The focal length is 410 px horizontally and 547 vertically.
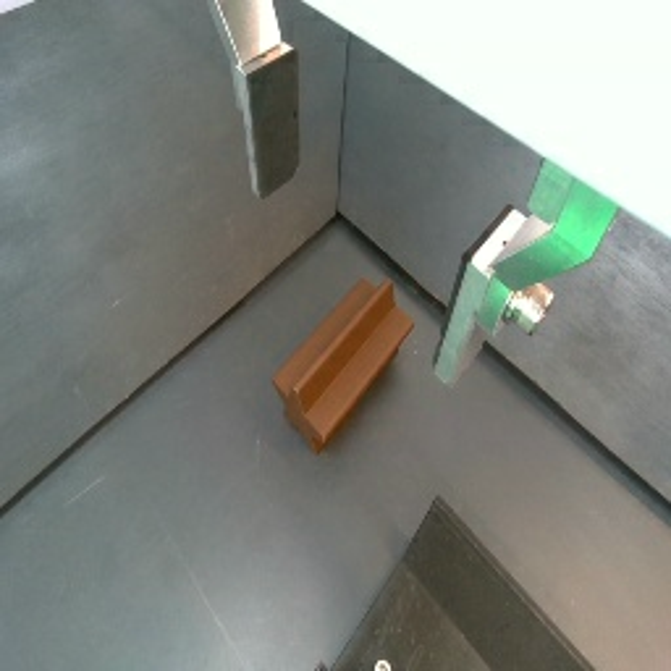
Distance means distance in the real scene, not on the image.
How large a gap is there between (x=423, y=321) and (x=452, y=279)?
36 mm

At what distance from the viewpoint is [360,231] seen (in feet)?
1.332

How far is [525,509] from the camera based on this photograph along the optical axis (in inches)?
11.12

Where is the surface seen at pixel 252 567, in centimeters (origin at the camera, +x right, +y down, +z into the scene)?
(-4.9, 11.2, 26.7)

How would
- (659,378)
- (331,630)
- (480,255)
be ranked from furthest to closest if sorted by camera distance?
(659,378), (331,630), (480,255)

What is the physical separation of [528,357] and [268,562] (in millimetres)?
224

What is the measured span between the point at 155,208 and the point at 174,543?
0.189 metres

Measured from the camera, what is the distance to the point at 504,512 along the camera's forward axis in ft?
0.925

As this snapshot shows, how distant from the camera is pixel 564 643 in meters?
0.214

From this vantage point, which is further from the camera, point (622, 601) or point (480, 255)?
point (622, 601)

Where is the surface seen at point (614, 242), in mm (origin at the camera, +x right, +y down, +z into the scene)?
(205, -52, 291)

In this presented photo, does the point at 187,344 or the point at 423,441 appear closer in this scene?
the point at 423,441

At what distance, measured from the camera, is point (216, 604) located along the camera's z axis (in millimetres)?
257

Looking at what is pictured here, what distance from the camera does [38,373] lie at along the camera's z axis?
28.6cm

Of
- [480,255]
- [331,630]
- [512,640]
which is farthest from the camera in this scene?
[331,630]

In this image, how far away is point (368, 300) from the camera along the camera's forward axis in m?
0.325

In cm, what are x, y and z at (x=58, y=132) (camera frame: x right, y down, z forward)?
(-18.9, -10.9, 28.5)

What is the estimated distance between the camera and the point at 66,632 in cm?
25.0

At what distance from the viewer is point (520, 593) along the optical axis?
0.739ft

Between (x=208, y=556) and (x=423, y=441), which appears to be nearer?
(x=208, y=556)

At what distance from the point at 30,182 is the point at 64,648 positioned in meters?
0.228

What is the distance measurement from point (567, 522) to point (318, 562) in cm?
17.1

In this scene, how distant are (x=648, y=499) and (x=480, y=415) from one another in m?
0.118
